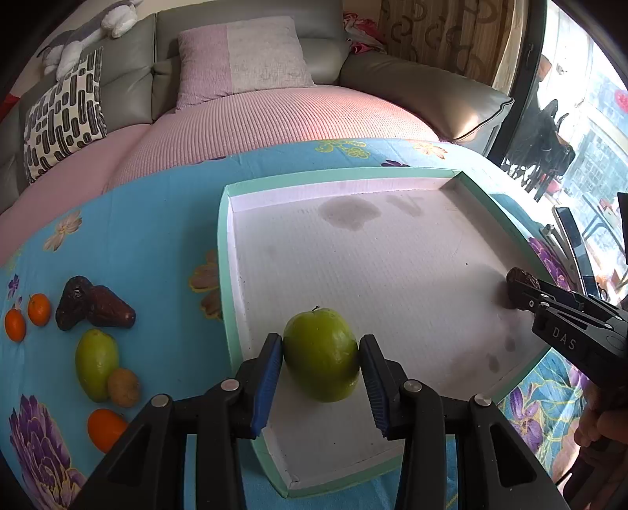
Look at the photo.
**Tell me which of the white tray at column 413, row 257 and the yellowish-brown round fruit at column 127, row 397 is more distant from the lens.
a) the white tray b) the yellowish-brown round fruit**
a)

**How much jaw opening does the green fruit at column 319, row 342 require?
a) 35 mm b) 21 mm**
a)

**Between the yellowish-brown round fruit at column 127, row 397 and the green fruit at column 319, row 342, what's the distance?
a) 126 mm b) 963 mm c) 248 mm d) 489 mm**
a)

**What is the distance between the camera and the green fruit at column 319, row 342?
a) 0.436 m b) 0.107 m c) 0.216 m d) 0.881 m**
b)

